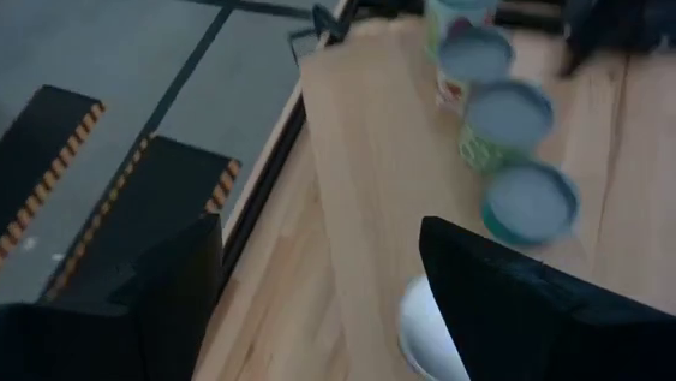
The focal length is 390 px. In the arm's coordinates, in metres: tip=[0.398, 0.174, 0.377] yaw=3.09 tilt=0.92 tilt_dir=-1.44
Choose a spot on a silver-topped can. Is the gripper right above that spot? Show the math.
Silver-topped can: at (477, 53)
Going straight down, the gripper lands at: (378, 345)
Gap right in the picture: about 0.115 m
Gap up in the picture: about 0.220 m
Picture right, in the arm's axes = (cos(yaw), sin(yaw)) = (cos(3.09), sin(3.09)) = (-0.999, 0.052)
Picture up, in the arm's axes = (-sin(yaw), cos(yaw)) = (-0.052, -0.999)
Move = gap right * picture right + gap up * picture up = 0.115 * (-0.999, 0.052) + 0.220 * (-0.052, -0.999) = (-0.126, -0.214) m
Target = tip + move = (0.398, 0.174) + (-0.126, -0.214) = (0.272, -0.040) m
Distance to move = sqrt((-0.126)^2 + (-0.214)^2) = 0.248 m
Lined up (within 0.02 m)? 0.248 >= 0.02, so no
